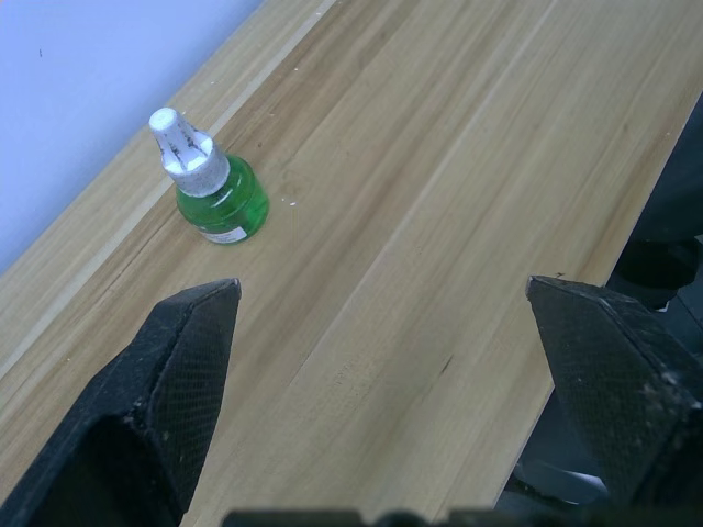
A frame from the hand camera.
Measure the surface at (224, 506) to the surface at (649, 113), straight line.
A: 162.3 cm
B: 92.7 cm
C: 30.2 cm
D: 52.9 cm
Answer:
C
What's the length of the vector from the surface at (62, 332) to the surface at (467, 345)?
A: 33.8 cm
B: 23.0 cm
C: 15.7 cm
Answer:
B
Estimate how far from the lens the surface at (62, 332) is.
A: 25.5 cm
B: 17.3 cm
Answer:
A
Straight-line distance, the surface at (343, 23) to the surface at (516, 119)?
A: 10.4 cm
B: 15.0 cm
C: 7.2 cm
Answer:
B
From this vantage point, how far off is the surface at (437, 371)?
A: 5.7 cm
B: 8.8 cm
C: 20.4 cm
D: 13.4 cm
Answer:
C
